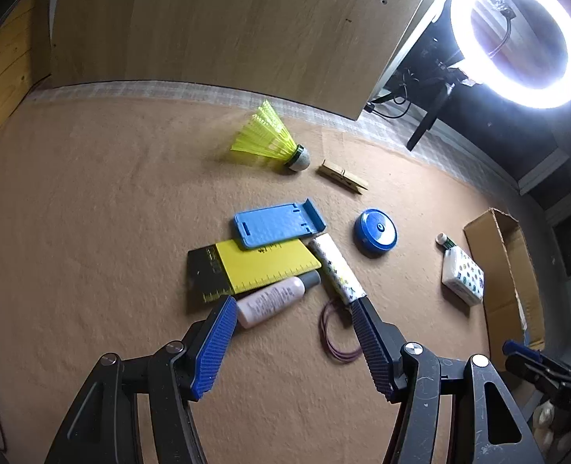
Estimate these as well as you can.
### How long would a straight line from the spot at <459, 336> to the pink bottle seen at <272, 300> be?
Close to 25.1 cm.

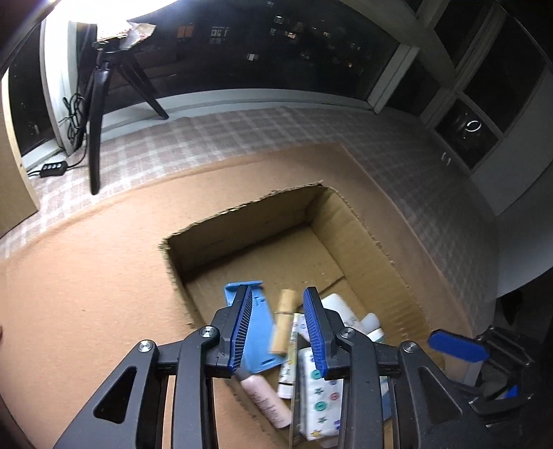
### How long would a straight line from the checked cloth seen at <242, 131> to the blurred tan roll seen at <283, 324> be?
Close to 31.1 cm.

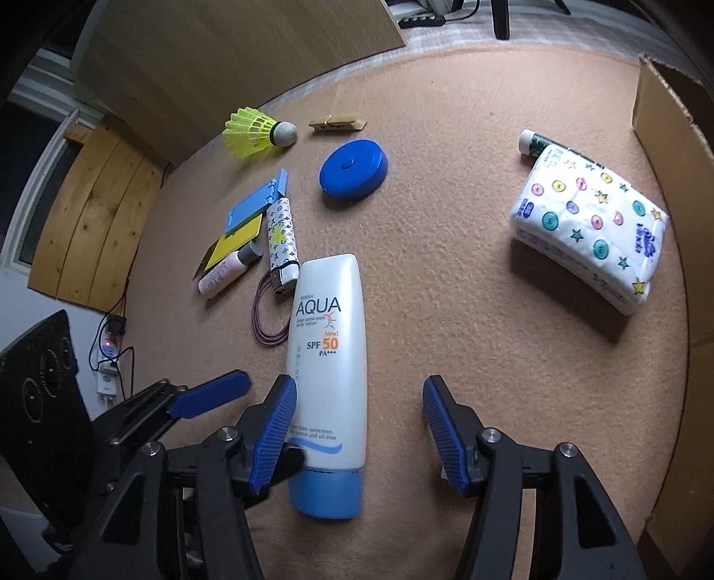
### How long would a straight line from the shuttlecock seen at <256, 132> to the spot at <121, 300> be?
Close to 52.2 cm.

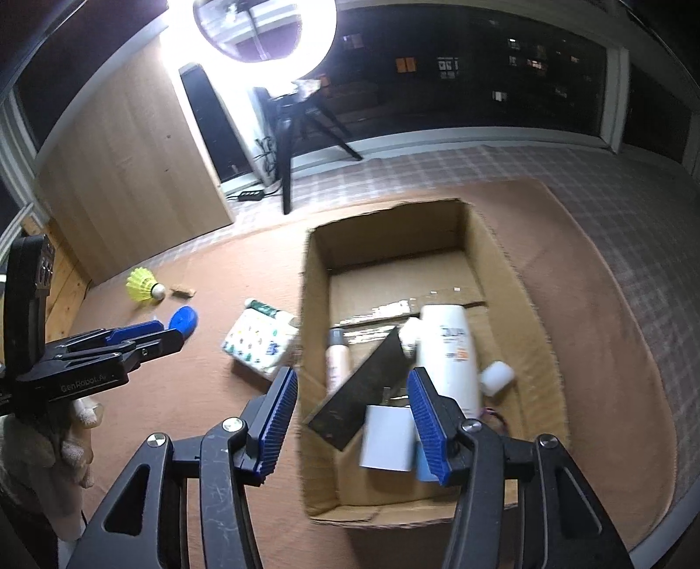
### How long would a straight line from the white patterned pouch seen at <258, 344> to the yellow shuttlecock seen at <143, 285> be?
Close to 30.0 cm.

